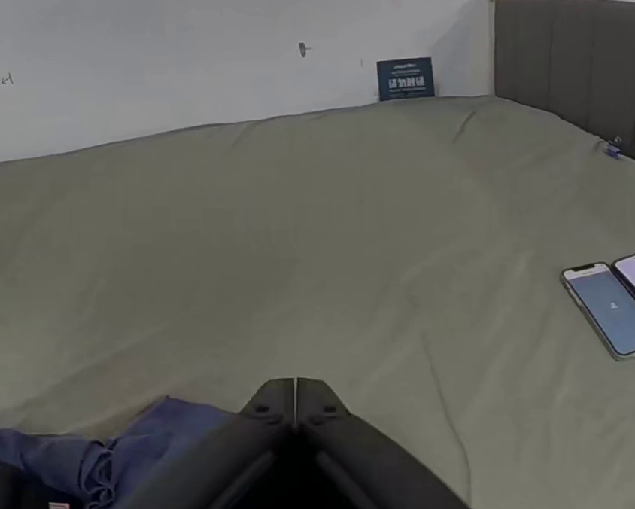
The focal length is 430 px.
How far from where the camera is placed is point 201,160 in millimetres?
929

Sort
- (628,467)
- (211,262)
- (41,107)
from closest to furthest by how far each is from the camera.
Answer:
(628,467) → (211,262) → (41,107)

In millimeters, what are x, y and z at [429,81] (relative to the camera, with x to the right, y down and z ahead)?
(358, -534, 1240)

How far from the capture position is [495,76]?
3.721 feet

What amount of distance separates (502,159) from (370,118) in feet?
1.399

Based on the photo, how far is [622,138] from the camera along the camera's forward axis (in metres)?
0.652

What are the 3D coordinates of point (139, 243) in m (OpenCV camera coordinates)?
(-0.273, -0.012, 0.622)

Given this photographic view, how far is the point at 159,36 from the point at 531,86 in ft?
3.428

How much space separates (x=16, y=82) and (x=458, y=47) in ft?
4.721

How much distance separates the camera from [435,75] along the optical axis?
1.234 m

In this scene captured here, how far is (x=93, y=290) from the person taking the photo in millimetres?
528

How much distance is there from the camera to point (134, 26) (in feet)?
3.445

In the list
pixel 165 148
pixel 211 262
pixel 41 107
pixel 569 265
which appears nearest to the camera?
pixel 569 265

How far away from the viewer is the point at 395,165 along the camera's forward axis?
77.6 cm

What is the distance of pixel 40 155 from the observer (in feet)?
3.975

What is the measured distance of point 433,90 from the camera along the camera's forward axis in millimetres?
1258

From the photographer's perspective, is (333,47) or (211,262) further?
(333,47)

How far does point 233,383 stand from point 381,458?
34.4 centimetres

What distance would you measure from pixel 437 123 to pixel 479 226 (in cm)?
46.8

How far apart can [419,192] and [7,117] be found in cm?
132.9

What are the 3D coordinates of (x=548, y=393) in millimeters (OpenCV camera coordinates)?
(210, 132, 346)

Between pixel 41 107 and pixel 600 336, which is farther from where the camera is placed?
pixel 41 107

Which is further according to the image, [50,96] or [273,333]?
[50,96]
